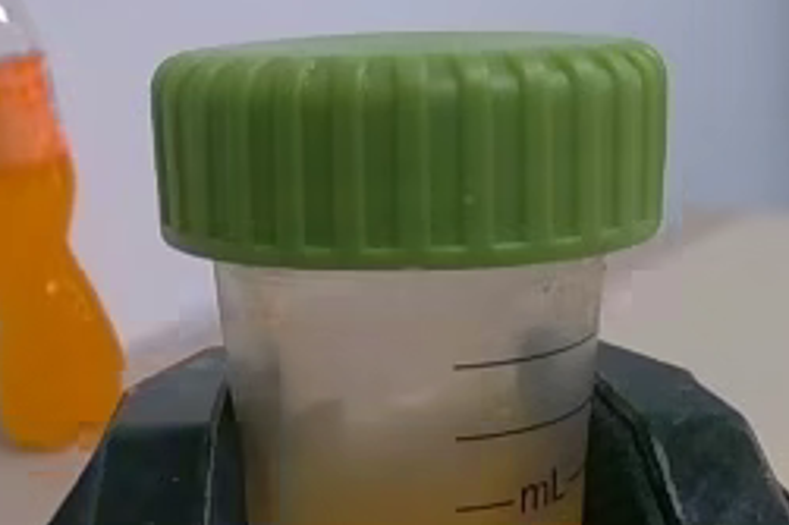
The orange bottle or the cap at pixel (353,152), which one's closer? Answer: the cap
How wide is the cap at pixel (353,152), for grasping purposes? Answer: around 0.014 m
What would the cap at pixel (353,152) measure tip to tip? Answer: around 0.032 m
